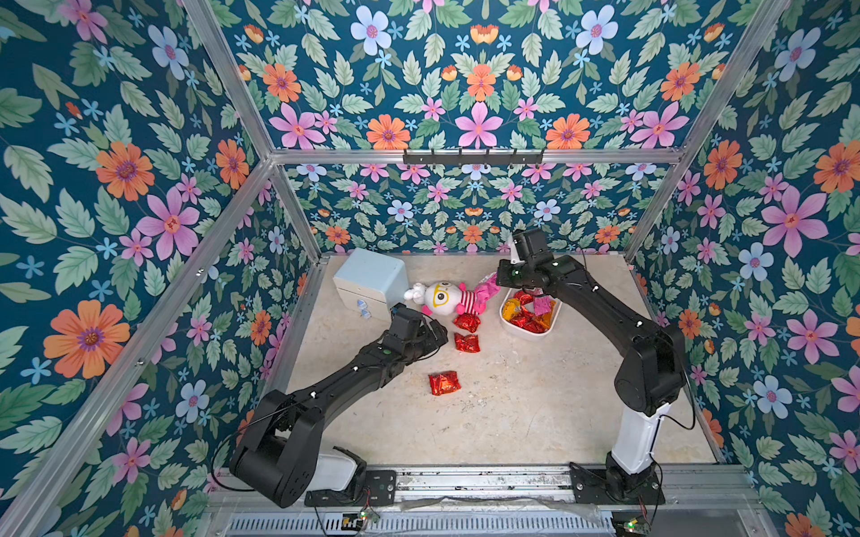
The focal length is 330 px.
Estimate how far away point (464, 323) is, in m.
1.005
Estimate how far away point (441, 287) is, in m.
1.036
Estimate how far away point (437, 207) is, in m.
1.113
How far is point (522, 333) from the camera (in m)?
0.950
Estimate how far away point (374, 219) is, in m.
1.144
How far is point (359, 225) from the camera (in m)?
1.156
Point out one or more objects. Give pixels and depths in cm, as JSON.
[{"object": "small white plush bunny", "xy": [416, 293], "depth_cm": 105.6}]
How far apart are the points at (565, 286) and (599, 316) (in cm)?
8.2
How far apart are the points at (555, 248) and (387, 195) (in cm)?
64.8
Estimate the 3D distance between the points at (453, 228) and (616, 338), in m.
0.751
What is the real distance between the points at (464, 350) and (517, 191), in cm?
53.7
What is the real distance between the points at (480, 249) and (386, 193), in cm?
40.2
